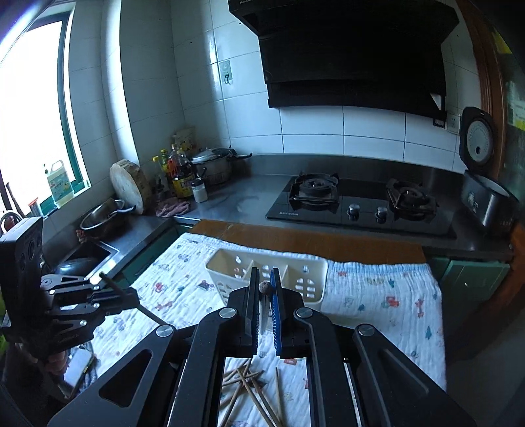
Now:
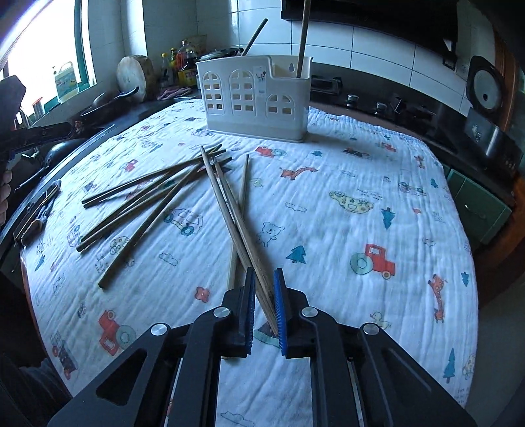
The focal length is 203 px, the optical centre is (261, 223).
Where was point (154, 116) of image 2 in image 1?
[162, 261]
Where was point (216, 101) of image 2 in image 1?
hidden
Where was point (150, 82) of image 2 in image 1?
[146, 196]
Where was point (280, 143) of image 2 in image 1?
hidden
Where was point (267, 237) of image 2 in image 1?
out of view
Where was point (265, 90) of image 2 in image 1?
hidden
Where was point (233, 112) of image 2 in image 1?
hidden
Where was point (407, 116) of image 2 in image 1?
[406, 208]
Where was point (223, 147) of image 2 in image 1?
hidden
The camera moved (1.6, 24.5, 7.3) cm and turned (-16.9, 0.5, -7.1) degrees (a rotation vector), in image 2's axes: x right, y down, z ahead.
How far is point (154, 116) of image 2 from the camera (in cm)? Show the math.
Match in image 1: (162, 261)
Lens distortion: too large to triangulate
Estimated depth ≈ 50.5 cm
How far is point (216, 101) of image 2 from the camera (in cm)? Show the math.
Match in image 1: hidden, so can't triangulate
Estimated depth ≈ 30.4 cm
